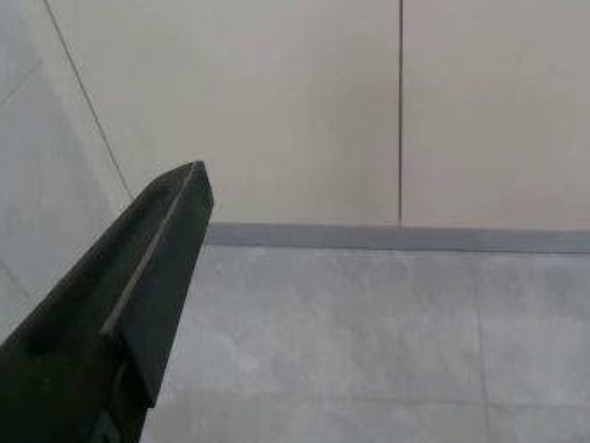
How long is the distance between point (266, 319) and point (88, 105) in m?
0.420

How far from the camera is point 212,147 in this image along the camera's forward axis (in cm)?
83.5

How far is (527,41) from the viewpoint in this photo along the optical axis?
62.4 cm

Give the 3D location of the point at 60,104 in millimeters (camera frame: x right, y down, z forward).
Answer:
(-316, -161, 818)

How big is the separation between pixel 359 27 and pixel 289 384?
0.520 m

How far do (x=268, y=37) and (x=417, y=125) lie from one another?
223 millimetres

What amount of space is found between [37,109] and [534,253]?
31.30 inches

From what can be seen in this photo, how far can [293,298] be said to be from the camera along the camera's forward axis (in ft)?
3.194

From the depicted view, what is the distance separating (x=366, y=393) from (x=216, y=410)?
218mm

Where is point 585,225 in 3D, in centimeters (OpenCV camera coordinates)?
(45.2, 0.6, 82.5)

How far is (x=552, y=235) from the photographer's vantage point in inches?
36.06

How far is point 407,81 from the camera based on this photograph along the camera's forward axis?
69.4cm

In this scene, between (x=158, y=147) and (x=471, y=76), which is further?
(x=158, y=147)

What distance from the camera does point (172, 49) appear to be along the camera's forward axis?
2.377ft

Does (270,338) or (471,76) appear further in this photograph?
(270,338)

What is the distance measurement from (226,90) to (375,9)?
0.228 meters

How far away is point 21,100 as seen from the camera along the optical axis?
2.434ft

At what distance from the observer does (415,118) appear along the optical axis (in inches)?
28.90

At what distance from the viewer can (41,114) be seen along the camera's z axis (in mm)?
779

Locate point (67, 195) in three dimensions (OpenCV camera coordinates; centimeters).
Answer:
(-31.5, -3.8, 84.6)

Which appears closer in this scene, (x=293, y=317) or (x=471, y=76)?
(x=471, y=76)
